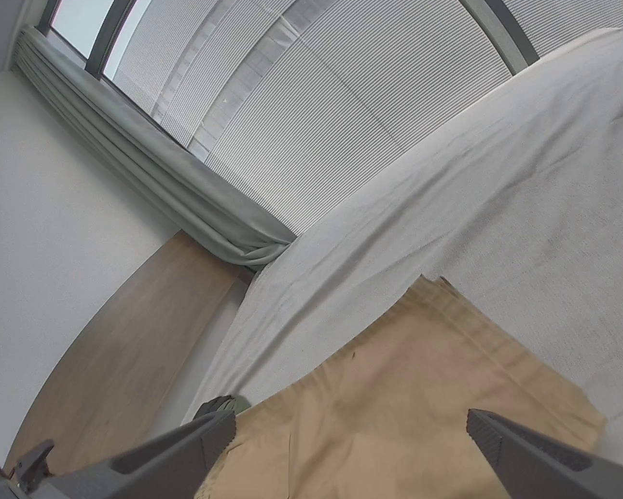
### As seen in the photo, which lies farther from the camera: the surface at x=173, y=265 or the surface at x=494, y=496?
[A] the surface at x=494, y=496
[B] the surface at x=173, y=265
[B] the surface at x=173, y=265

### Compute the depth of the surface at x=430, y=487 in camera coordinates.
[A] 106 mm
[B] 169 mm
[A] 106 mm

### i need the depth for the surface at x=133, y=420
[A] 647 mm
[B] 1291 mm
[A] 647 mm

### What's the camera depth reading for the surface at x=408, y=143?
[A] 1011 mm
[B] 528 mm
[A] 1011 mm

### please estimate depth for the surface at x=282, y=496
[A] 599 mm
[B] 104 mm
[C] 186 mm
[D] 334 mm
[C] 186 mm

